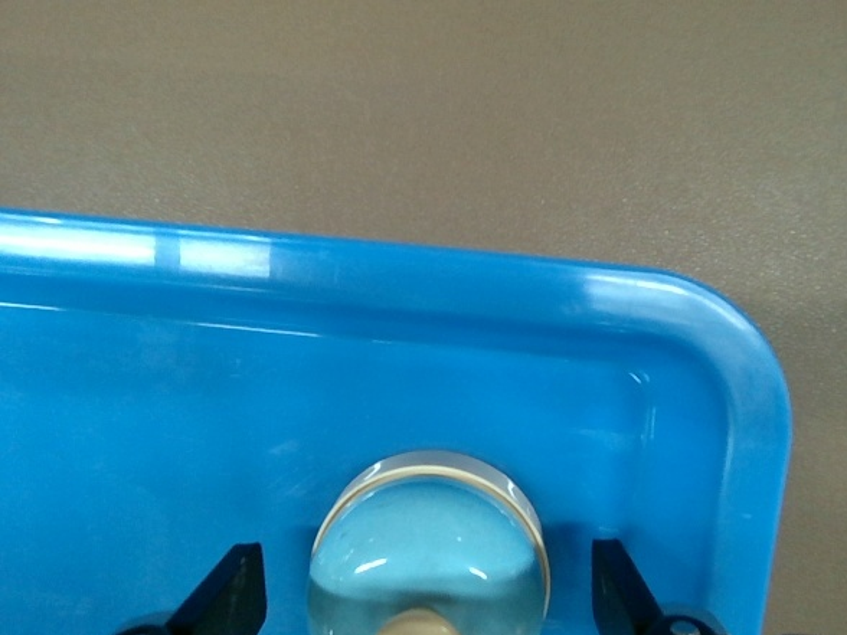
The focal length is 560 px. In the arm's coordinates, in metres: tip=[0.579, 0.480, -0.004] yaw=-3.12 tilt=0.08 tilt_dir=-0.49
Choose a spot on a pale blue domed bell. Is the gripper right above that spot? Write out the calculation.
Pale blue domed bell: at (429, 575)
Spot straight below the gripper: (427, 550)
Error right in the picture: about 0.006 m
Error up in the picture: about 0.013 m (as if seen from straight overhead; perspective puts the point's pixel below the landing spot)
Picture right, in the arm's axes = (cos(yaw), sin(yaw)) = (cos(-3.12), sin(-3.12)) = (-1.000, -0.022)
Picture up, in the arm's axes = (-sin(yaw), cos(yaw)) = (0.022, -1.000)
Move = error right * picture right + error up * picture up = 0.006 * (-1.000, -0.022) + 0.013 * (0.022, -1.000) = (-0.006, -0.013) m
Target = tip + move = (0.579, 0.480) + (-0.006, -0.013) = (0.573, 0.467) m
Length of the move = sqrt((-0.006)^2 + (-0.013)^2) = 0.014 m
Lined up (within 0.02 m)? 0.014 < 0.02, so yes
